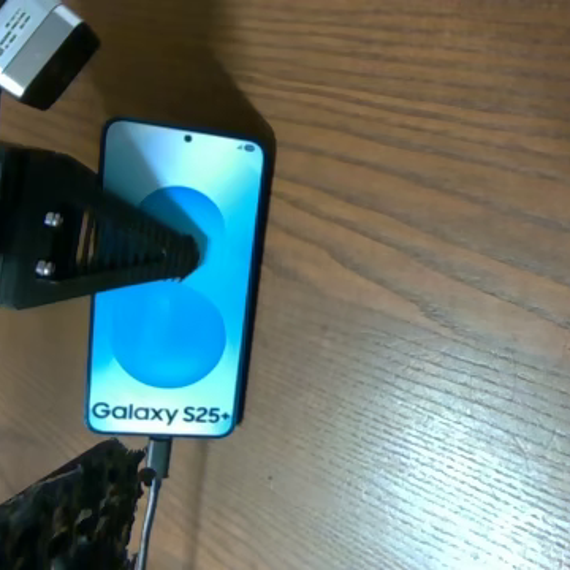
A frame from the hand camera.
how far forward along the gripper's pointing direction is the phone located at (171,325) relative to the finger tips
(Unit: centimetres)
About 14.9 cm.
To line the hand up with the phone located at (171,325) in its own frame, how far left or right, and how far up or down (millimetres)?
Go 91 mm to the left and 53 mm down.
